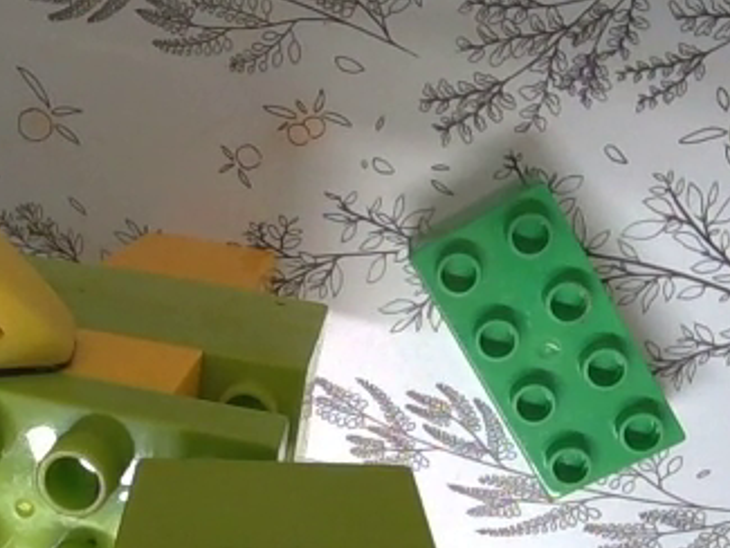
depth reading for the longer brick near 7,488	11 cm.
the dark green long brick near 555,338 depth estimate	19 cm.
spatial distance the longer brick near 7,488 to the spot at 405,70	13 cm.
the spot at 317,434 z distance from camera	22 cm.
nearer to lens (the spot at 349,196 / the spot at 73,436)	The spot at 73,436.
the spot at 403,7 depth	19 cm.
camera range to the spot at 659,495	22 cm.
depth at the spot at 567,421	19 cm.
